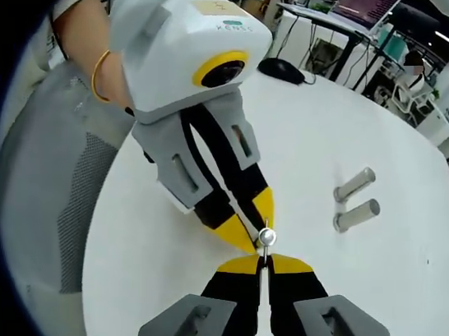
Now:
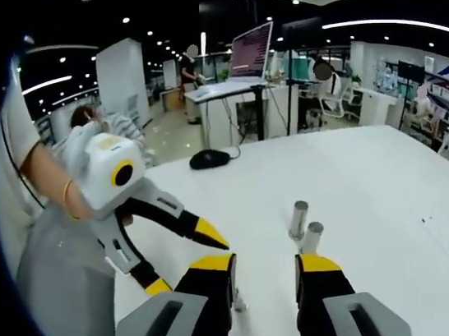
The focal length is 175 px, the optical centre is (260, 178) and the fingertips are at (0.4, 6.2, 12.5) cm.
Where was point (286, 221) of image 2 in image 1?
[338, 179]
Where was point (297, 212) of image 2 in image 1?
[360, 178]
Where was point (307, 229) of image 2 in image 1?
[362, 203]
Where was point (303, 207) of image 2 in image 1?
[370, 177]
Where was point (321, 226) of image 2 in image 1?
[378, 208]
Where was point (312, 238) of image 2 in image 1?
[362, 215]
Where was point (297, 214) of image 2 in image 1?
[359, 179]
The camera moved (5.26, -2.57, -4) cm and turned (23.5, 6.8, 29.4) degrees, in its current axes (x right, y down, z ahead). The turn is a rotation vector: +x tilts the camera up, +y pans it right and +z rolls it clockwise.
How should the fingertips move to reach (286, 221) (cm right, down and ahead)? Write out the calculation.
In image 1: (338, 179)
Lens distortion: too large to triangulate
Depth by eye ≈ 28.7 cm
Right of the camera ≈ 4.5 cm
Down from the camera ≈ 7.3 cm
Offset = (right, down, depth) - fingertips = (4.5, 7.3, 28.7) - (0.4, 6.2, 12.5) = (4.1, 1.1, 16.2) cm
Between the fingers? no
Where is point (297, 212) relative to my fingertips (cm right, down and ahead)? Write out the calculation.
In image 1: (360, 178)
Lens distortion: too large to triangulate
Depth by eye ≈ 22.6 cm
Right of the camera ≈ 4.9 cm
Down from the camera ≈ 4.5 cm
Offset = (right, down, depth) - fingertips = (4.9, 4.5, 22.6) - (0.4, 6.2, 12.5) = (4.5, -1.7, 10.1) cm
Between the fingers? no
